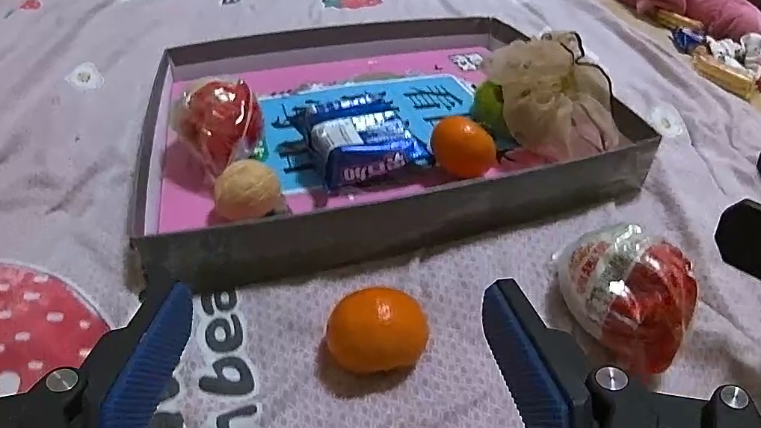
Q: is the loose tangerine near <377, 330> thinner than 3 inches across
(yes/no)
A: Yes.
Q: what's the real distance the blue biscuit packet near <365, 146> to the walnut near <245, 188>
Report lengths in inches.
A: 2.7 inches.
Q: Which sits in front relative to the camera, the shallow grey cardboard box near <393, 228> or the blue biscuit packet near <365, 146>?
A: The shallow grey cardboard box.
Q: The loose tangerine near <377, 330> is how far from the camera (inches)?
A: 6.4 inches.
